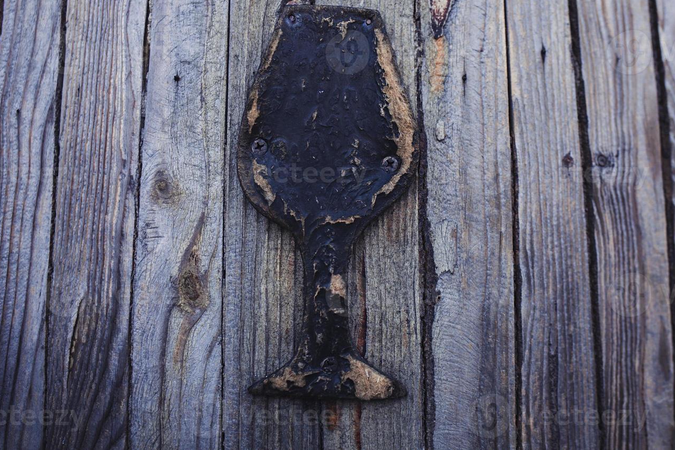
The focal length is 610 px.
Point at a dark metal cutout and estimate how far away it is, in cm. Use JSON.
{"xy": [328, 177], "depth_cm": 34.3}
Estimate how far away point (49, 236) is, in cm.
36.2
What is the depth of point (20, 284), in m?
0.36
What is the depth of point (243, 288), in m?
0.35
